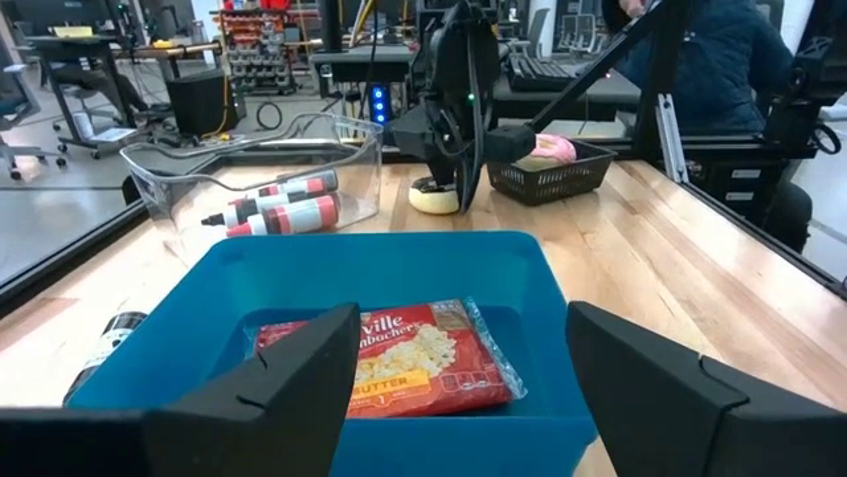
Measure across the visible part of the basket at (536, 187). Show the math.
Actual size ~ 16.6 cm
Opposite edges: (496, 189), (615, 157)
Apparent size = sqrt((615 - 496)**2 + (189 - 157)**2) = 123 px
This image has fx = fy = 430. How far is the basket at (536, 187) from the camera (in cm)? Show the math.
Depth = focal length * actual size / apparent size = 430 * 16.6 / 123 = 58.0 cm
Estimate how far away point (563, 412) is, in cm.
25.6
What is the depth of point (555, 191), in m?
0.563
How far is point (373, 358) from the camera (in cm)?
28.7
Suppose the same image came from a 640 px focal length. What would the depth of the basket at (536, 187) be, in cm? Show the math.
Depth = focal length * actual size / apparent size = 640 * 16.6 / 123 = 86.4 cm
